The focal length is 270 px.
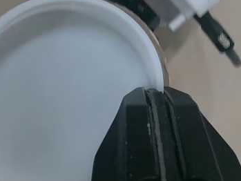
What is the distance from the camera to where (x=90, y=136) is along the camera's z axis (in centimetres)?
10.6

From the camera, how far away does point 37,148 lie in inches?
4.11

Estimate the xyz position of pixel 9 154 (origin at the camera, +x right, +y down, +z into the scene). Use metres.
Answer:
(-0.041, 0.023, 0.102)

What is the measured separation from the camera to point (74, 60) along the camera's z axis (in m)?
0.103

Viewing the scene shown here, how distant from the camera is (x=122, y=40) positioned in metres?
0.100

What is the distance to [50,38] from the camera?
3.97 inches

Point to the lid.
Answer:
(48, 124)

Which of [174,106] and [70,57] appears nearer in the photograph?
[174,106]

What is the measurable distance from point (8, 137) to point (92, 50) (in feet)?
0.147

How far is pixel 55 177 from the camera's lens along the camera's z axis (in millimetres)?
104

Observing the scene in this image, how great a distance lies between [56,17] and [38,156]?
0.052 m

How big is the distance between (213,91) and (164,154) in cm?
23.1

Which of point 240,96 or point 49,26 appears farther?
point 240,96

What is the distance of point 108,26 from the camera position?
98 mm

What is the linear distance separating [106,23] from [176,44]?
175 millimetres

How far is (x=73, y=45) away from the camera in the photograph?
0.102m

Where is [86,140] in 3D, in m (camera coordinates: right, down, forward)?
(-0.013, 0.019, 0.106)

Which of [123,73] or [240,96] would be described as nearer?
[123,73]
